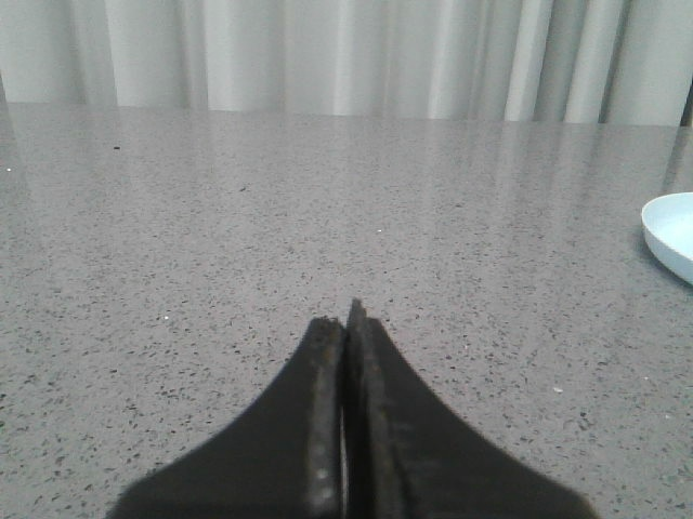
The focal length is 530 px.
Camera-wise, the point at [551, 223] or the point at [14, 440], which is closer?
the point at [14, 440]
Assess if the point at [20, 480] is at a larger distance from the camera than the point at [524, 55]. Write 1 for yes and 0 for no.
0
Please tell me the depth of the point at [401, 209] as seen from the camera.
~422 millimeters
